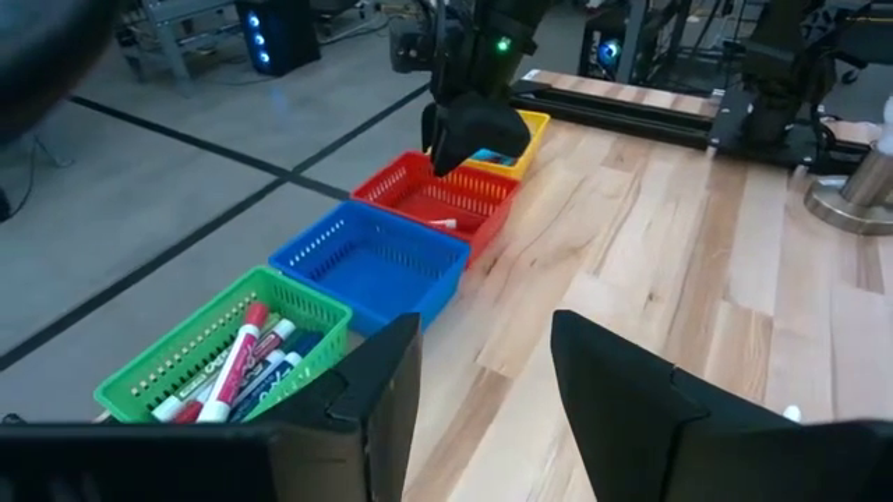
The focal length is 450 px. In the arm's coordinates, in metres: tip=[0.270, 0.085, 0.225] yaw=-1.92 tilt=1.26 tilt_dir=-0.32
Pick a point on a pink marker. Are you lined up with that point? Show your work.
Pink marker: at (215, 410)
Spot straight below the gripper: below the picture
Offset right in the picture ≈ -0.185 m
Offset up in the picture ≈ 0.102 m
Picture right, in the arm's axes = (cos(yaw), sin(yaw)) = (cos(-1.92), sin(-1.92)) = (-0.342, -0.940)
Picture up, in the arm's axes = (-sin(yaw), cos(yaw)) = (0.940, -0.342)
Move = offset right * picture right + offset up * picture up = -0.185 * (-0.342, -0.940) + 0.102 * (0.940, -0.342) = (0.159, 0.139) m
New position = tip + move = (0.270, 0.085) + (0.159, 0.139) = (0.429, 0.224) m
Distance to move = sqrt(0.159^2 + 0.139^2) = 0.211 m
Lined up (within 0.02 m)? 0.211 >= 0.02, so no
